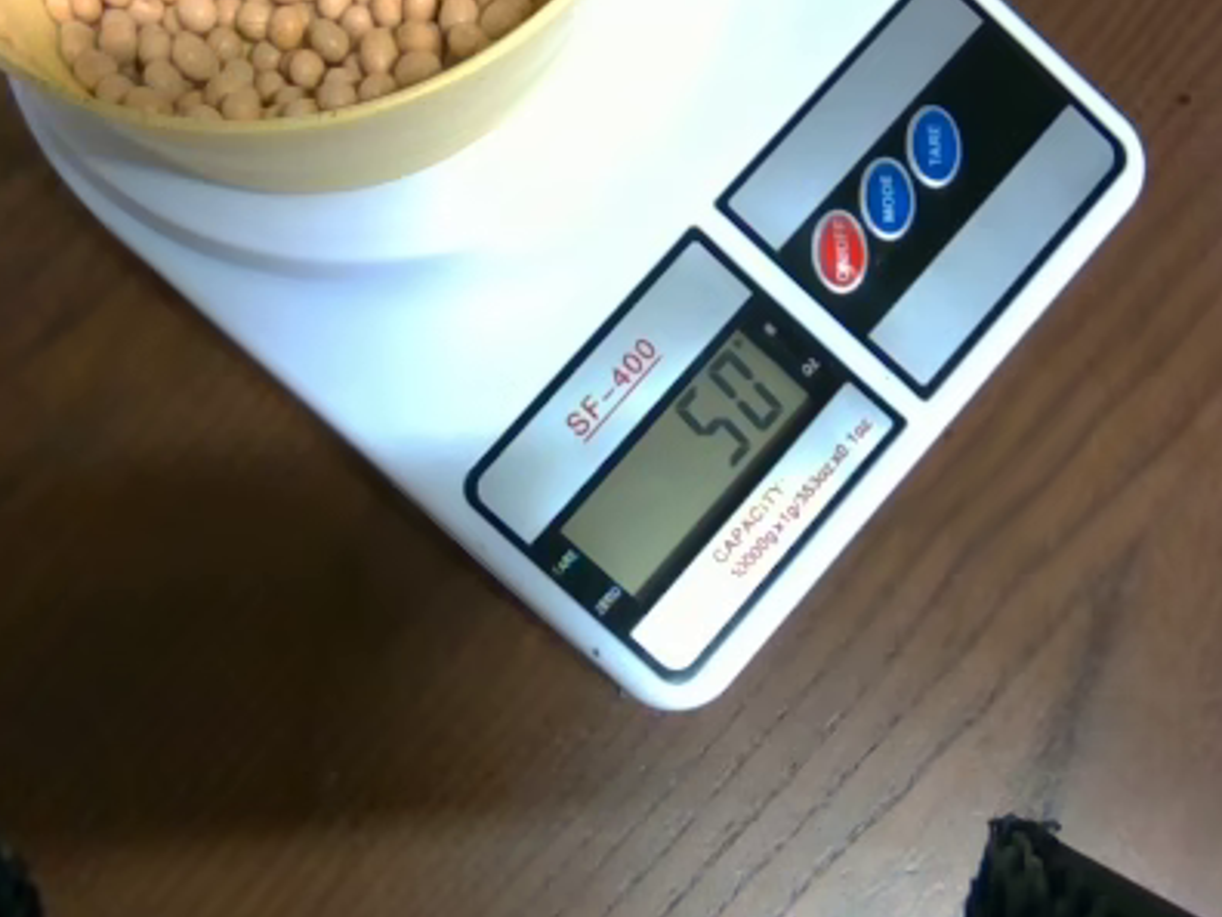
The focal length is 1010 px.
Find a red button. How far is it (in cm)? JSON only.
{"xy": [840, 254], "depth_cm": 18.8}
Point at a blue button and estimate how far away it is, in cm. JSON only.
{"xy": [933, 143], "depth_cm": 19.2}
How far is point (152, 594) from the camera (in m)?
0.189
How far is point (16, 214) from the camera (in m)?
0.200
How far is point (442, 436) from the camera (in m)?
0.178
